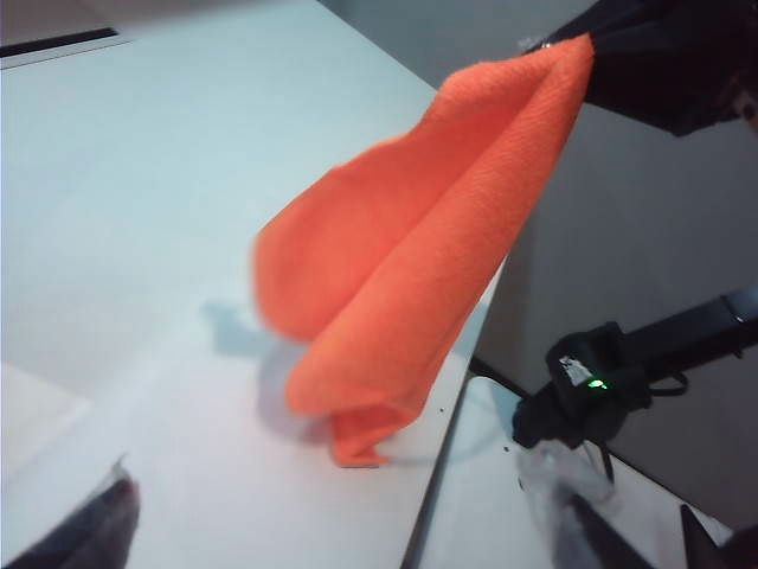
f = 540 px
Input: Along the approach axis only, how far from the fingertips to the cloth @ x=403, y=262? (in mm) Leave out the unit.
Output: 174
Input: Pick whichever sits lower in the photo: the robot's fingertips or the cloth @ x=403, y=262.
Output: the robot's fingertips
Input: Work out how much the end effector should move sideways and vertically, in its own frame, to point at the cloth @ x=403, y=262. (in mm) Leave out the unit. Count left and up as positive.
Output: (-15, -40)
